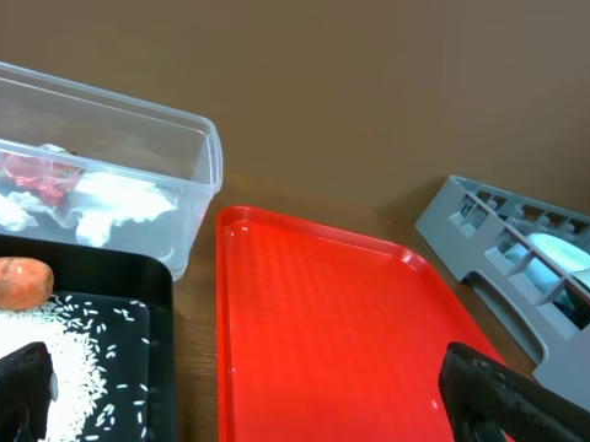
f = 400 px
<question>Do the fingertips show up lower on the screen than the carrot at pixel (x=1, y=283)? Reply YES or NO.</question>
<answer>YES</answer>
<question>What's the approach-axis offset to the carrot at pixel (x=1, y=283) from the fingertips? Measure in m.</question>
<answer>0.151 meters</answer>
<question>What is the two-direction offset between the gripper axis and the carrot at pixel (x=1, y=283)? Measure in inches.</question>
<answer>Left: 6.6 inches / down: 3.2 inches</answer>
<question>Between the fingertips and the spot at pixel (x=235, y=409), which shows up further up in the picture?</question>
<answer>The fingertips</answer>
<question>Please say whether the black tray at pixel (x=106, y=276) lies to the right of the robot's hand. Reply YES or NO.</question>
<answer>NO</answer>
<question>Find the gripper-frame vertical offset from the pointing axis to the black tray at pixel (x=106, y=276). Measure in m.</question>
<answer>Down: 0.109 meters</answer>
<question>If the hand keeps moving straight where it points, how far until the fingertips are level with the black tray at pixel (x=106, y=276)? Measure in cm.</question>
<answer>19.8 centimeters</answer>
